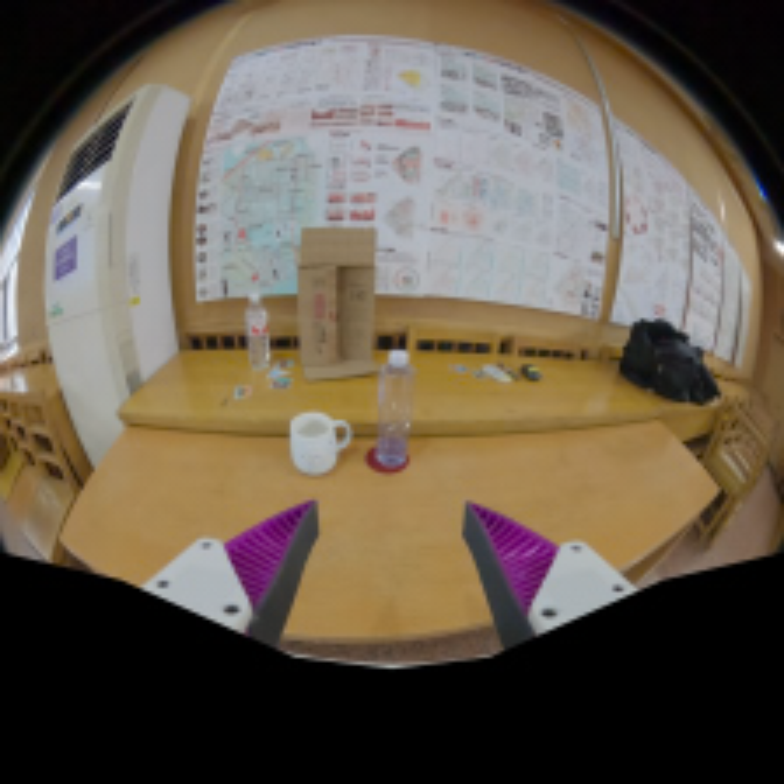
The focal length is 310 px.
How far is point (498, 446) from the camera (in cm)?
69.2
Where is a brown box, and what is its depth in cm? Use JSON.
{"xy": [337, 299], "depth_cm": 86.1}
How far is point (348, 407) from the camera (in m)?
0.72
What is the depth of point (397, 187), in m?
0.85
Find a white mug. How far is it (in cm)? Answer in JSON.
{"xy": [313, 446], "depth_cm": 52.3}
